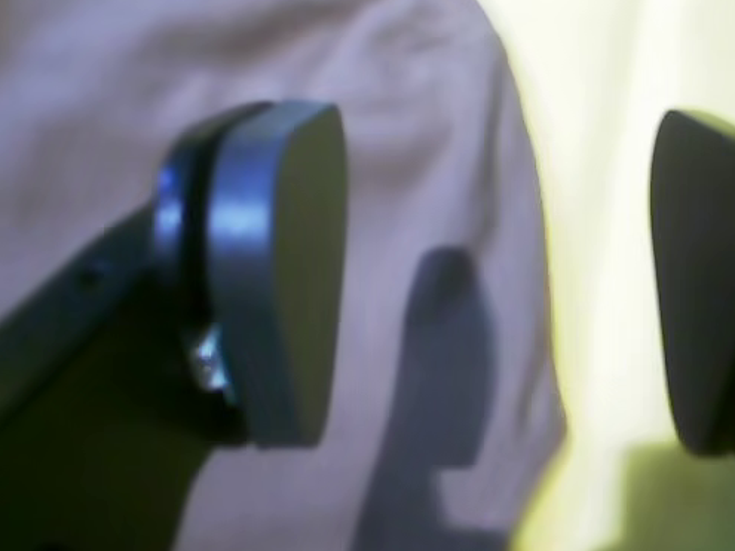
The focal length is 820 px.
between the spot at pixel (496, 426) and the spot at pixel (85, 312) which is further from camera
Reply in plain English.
Given the spot at pixel (496, 426) and the spot at pixel (85, 312), the farther one from the lens is the spot at pixel (496, 426).
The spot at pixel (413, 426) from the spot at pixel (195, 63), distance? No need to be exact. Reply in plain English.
distance from the spot at pixel (413, 426) to the spot at pixel (195, 63) is roughly 4 in
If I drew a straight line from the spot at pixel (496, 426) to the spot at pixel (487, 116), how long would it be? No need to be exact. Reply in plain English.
Measured in 3D, the distance from the spot at pixel (496, 426) to the spot at pixel (487, 116) is 3 in.
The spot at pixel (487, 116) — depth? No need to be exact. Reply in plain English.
From where the picture was taken, the spot at pixel (487, 116) is about 8 in away.
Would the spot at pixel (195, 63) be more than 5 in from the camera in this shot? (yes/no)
yes
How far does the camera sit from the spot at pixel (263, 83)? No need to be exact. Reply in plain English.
In camera coordinates, the spot at pixel (263, 83) has a depth of 8 in.
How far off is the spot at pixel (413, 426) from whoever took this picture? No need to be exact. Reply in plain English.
The spot at pixel (413, 426) is at a depth of 8 in.
